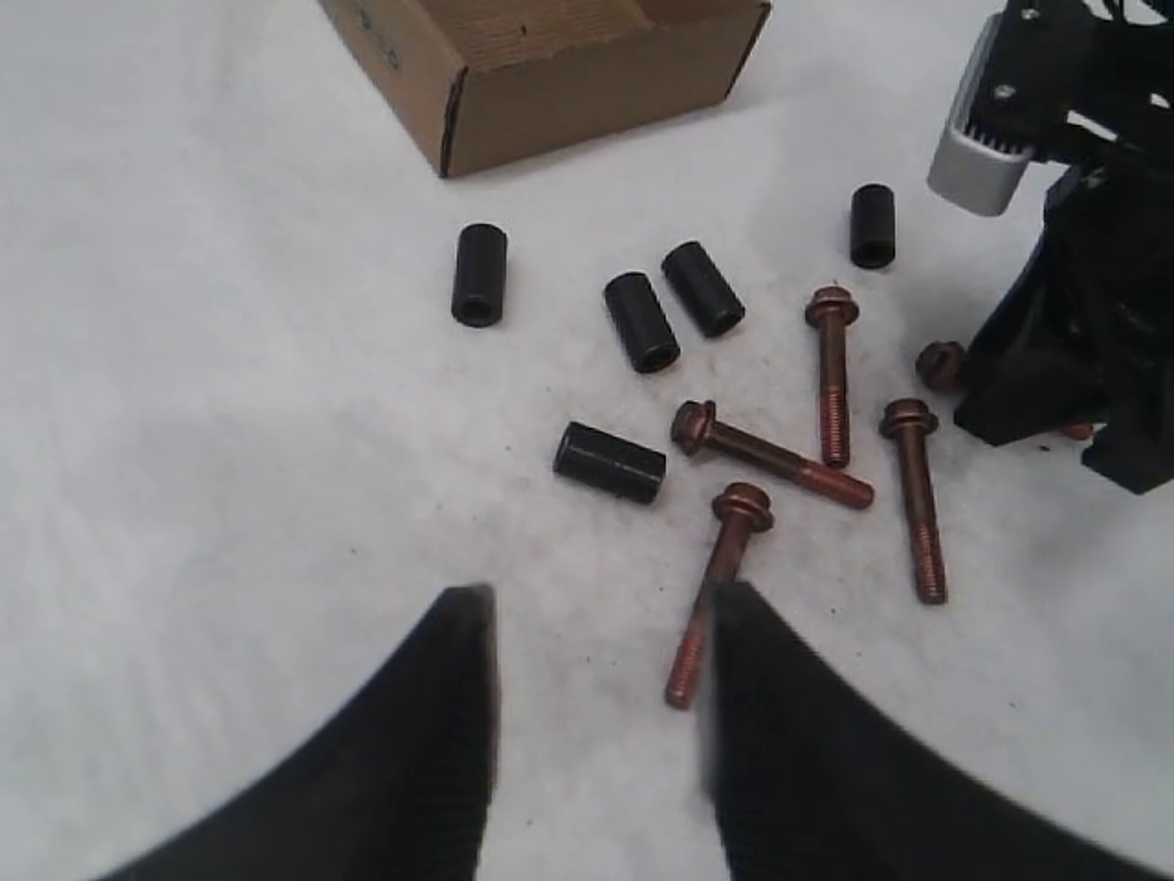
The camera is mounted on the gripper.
the sleeves span (inches): 1.4
the sleeves - width (inches): 0.7
estimated depth of the box (inches): 13.1
